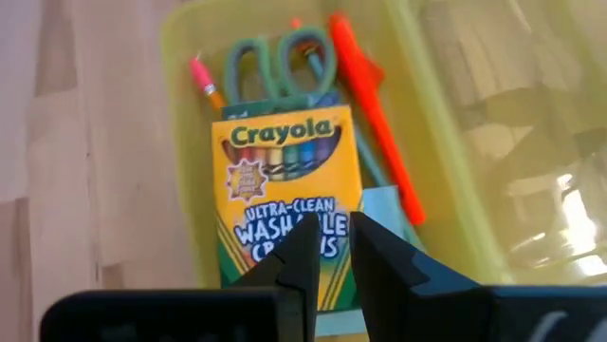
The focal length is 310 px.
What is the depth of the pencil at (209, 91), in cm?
20.5
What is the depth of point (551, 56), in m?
0.21
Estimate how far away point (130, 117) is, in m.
0.21
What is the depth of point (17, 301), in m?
0.19
